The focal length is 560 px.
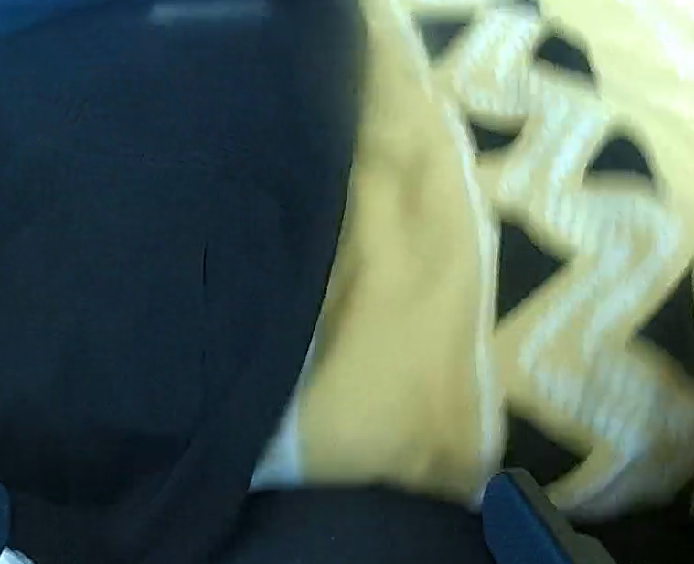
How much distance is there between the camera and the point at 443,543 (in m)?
0.176

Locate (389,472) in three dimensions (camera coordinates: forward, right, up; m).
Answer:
(0.187, 0.016, -0.065)

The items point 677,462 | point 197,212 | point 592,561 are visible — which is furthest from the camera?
point 197,212

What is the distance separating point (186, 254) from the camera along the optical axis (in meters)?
0.222

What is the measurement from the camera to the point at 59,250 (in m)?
0.227

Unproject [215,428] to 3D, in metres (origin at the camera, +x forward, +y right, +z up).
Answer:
(0.193, -0.047, -0.053)

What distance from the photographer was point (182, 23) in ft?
0.929

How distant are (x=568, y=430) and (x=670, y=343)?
47mm

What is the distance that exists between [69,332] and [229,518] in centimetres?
10.3

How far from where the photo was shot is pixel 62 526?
0.196 m

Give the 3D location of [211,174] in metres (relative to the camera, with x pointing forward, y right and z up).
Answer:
(0.238, -0.058, 0.048)

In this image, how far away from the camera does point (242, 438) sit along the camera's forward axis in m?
0.192

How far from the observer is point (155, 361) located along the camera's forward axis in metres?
0.205

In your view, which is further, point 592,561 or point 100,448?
point 100,448

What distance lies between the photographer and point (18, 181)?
0.806 feet

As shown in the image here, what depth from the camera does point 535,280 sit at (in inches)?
7.69

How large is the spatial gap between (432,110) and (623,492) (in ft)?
0.580

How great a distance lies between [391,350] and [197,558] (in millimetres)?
103

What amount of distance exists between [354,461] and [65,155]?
0.658 feet

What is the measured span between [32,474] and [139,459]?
5.8 centimetres

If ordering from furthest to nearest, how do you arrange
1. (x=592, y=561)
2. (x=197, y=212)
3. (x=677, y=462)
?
(x=197, y=212) → (x=677, y=462) → (x=592, y=561)

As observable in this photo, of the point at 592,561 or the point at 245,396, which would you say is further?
the point at 245,396
